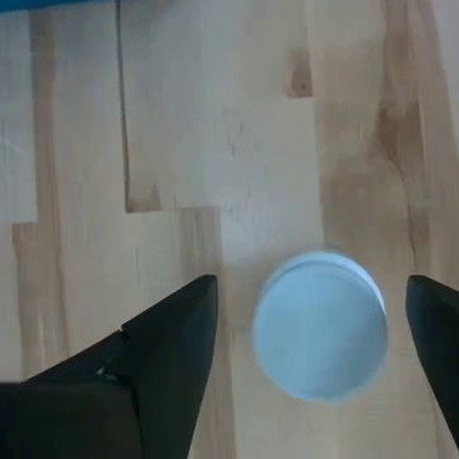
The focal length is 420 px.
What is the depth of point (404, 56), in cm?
17.7
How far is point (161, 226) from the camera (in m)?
0.186
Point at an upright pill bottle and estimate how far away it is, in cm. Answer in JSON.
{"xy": [320, 324], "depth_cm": 10.7}
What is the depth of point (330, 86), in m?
0.180
